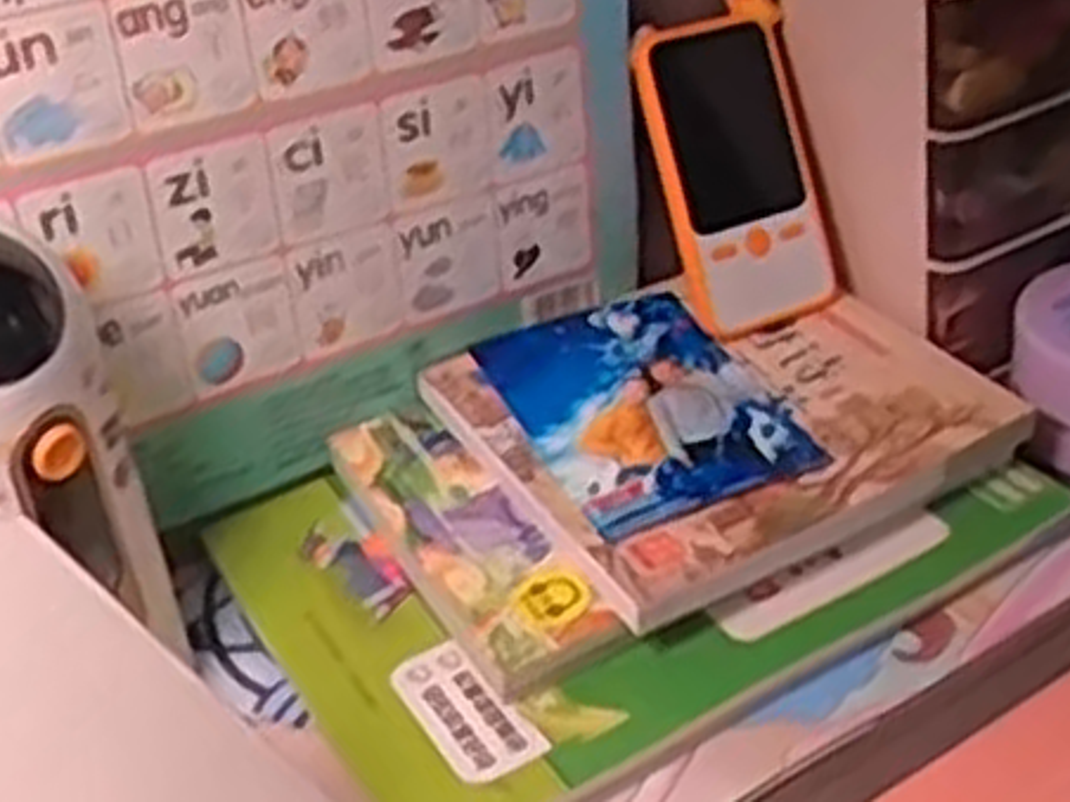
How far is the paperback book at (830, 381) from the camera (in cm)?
58.2
